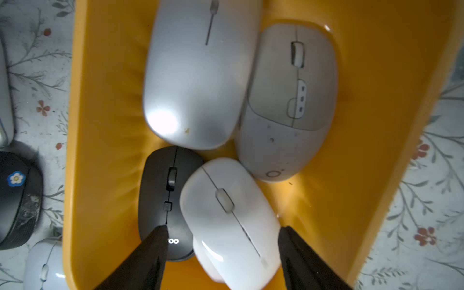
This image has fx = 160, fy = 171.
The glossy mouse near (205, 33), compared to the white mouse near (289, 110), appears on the left side in the image.
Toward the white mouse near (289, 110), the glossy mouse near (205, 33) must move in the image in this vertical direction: down.
